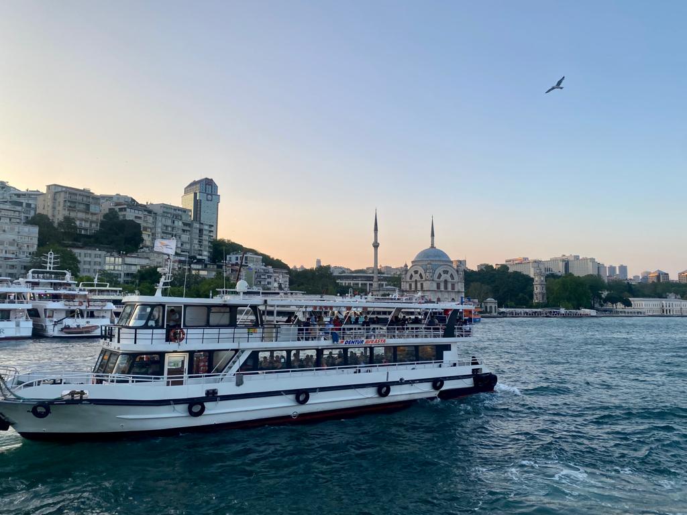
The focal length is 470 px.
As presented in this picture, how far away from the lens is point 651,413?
18906 millimetres

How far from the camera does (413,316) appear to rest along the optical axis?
22.6 meters

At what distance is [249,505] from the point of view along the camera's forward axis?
407 inches

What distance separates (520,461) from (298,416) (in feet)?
22.9

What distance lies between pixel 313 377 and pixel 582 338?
49.9 m

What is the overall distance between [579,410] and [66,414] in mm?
18548

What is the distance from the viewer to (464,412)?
18.0m

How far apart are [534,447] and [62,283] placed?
5293 cm

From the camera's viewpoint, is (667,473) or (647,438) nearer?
(667,473)

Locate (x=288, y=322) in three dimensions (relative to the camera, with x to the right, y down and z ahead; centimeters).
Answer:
(-224, 264, 1898)

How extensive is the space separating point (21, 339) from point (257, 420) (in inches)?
1447

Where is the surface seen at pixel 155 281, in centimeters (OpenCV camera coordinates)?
(-2965, 387, 7431)

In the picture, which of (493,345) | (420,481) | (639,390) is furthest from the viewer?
(493,345)

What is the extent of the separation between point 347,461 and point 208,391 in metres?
4.70

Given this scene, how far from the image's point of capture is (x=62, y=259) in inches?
2665

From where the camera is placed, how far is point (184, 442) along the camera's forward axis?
13500 millimetres

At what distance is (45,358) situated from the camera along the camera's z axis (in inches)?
1185

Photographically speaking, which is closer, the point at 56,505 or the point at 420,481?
the point at 56,505

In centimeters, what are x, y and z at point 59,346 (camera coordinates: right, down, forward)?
(-2240, 701, 3706)

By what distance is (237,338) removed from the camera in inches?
622

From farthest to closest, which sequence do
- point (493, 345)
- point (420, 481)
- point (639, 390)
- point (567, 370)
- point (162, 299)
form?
1. point (493, 345)
2. point (567, 370)
3. point (639, 390)
4. point (162, 299)
5. point (420, 481)

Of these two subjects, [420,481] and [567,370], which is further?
[567,370]

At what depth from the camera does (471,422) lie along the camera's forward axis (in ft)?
55.6
